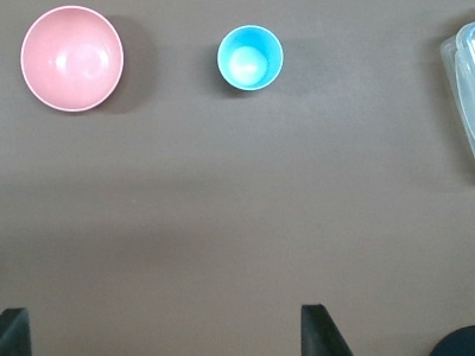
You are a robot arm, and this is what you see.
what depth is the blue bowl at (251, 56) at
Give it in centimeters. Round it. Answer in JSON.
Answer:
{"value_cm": 60}
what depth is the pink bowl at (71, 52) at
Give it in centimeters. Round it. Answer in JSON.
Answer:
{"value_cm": 62}
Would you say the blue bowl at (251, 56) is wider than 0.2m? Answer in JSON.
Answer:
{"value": false}
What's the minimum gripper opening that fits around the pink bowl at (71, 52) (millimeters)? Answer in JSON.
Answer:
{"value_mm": 131}
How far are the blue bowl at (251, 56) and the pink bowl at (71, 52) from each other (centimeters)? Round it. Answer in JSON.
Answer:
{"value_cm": 24}
